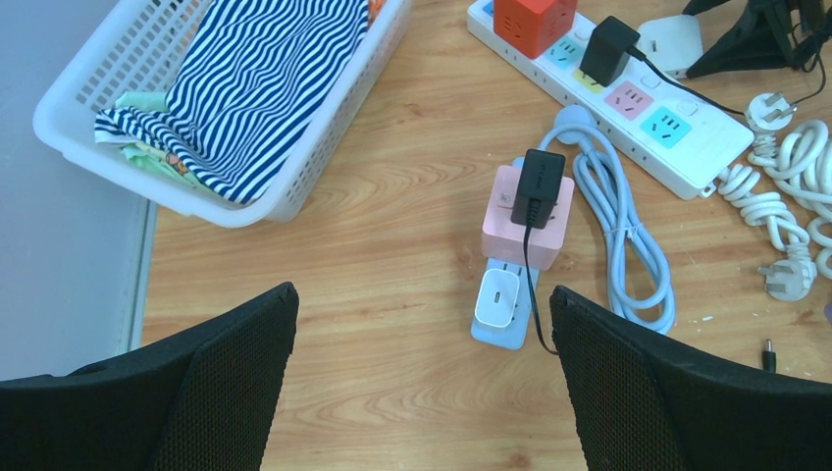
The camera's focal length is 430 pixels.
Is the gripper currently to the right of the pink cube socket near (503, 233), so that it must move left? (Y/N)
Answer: N
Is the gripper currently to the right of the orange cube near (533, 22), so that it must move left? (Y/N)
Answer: N
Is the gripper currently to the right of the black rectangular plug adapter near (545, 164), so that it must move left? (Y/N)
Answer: N
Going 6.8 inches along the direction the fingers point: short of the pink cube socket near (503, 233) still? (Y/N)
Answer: N
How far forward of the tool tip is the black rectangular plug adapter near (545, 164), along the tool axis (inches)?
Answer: approximately 5.2 inches
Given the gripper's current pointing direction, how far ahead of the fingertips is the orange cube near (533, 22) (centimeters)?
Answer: approximately 31.7 centimeters
